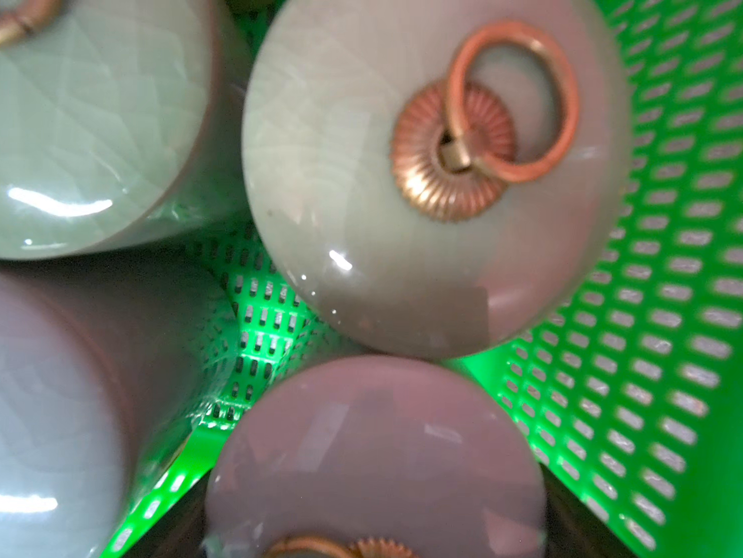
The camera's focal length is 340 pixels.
does the green basket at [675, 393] fall within 0.045 m of gripper tips
Answer in JSON.
Answer: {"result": false}
What's the forward offset of the pale grey tea canister at [68, 136] from the fingertips along the tool axis (meters)? Answer in JSON.
Answer: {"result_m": 0.006}
Compute the up-down displacement of the pale grey tea canister at [68, 136] from the gripper's pointing axis in the gripper frame. In meters, please. Answer in JSON. Positive means down.
Answer: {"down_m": -0.084}
Say whether the pale grey tea canister at [68, 136] is left of the gripper. Answer in JSON.
Answer: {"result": true}
